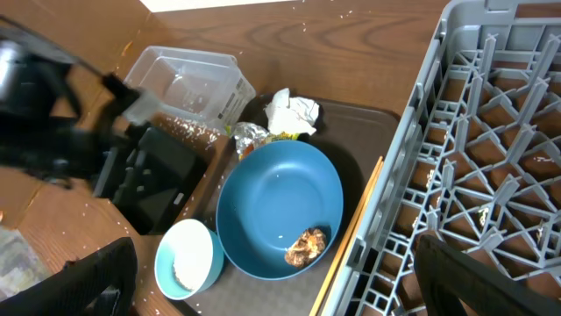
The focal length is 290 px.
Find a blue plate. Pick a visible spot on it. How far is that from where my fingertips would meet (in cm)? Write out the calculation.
Where the fingertips would meet: at (277, 261), depth ≈ 9.5 cm
Blue plate: at (281, 196), depth ≈ 45.9 cm
Ahead = object depth − fingertip depth = 45.9 − 9.5 = 36.4 cm
Right of the fingertips ≈ 0.7 cm
Down from the fingertips ≈ 2.9 cm
Distance = √(ahead² + right² + down²) = √(36.4² + 0.7² + 2.9²) = 36.5 cm
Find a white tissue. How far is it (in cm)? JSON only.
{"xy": [293, 112], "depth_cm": 48.4}
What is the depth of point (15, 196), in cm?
81.6
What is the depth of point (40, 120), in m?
0.261
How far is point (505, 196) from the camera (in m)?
0.284
